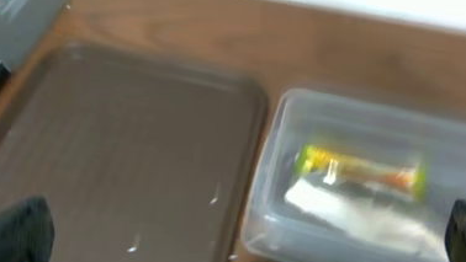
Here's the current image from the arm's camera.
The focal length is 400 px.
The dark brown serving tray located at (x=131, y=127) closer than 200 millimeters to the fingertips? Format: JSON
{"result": false}

